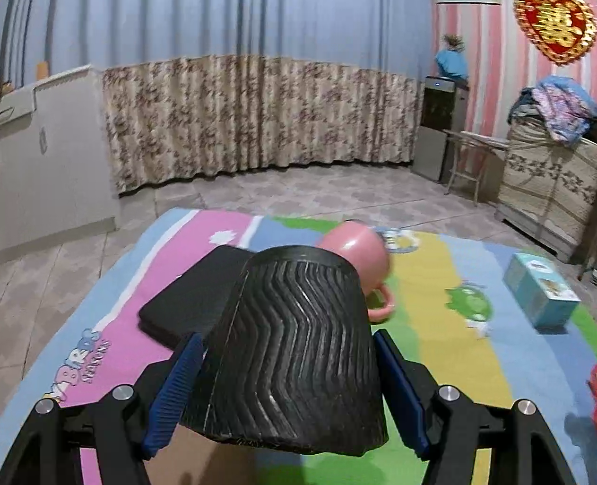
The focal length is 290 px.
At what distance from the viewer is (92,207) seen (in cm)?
130.4

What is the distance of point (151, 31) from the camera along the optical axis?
141.1 centimetres

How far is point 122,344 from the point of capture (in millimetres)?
214

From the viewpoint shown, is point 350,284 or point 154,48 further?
point 154,48

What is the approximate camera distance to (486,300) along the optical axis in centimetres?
30.3

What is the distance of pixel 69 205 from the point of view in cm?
120.6

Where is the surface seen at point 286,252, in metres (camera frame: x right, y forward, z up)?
(-0.005, 0.112, -0.004)

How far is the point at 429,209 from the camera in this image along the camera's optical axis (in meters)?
1.909

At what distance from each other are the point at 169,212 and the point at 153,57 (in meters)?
1.812

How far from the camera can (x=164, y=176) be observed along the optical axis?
1.992 meters

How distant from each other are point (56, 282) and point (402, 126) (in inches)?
119.80

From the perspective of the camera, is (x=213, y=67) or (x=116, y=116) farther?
(x=213, y=67)

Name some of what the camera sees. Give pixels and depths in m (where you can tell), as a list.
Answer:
- tiled floor (285, 193): 1.952 m
- black ribbed cup (295, 353): 0.081 m
- white cabinet (30, 169)
- patterned curtain (257, 117): 2.104 m

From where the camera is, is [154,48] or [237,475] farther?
[154,48]

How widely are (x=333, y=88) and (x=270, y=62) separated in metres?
0.614

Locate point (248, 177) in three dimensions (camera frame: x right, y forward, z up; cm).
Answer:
(-38.4, 223.2, 51.2)

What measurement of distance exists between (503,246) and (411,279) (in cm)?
25.7

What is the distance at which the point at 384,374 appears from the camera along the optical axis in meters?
0.092
